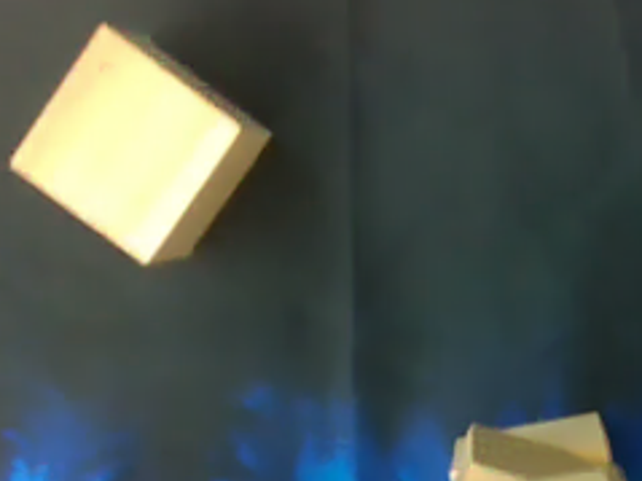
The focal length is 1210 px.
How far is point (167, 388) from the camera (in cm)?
50.9
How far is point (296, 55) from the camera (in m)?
0.484
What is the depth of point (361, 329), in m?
0.504
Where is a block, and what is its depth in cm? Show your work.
Position in the image: (138, 151)
Edge pixels: (87, 222), (189, 77)
Span in pixels = sqrt((189 - 87)**2 + (222 - 77)**2) = 177 px
Physical span ~ 6.4 cm
Distance = focal length * physical span / span in pixels = 1210 * 6.4 / 177 = 43.8 cm
